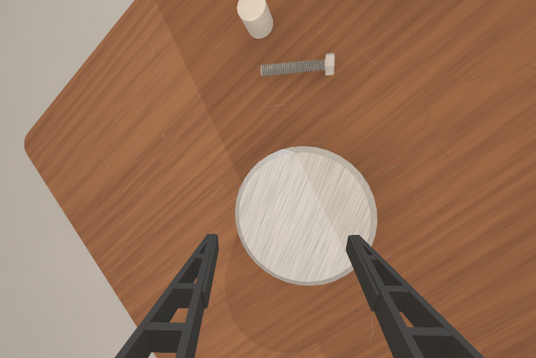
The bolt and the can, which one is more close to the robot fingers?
The can
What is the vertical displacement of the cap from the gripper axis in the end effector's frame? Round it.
0.09 metres up
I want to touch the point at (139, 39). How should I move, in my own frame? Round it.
0.11 metres left; 0.08 metres up; 0.16 metres forward
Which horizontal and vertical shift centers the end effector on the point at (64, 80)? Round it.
0.19 metres left; 0.05 metres up
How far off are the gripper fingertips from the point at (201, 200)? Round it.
0.11 metres
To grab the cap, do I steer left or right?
Left
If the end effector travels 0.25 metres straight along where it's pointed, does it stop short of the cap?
No
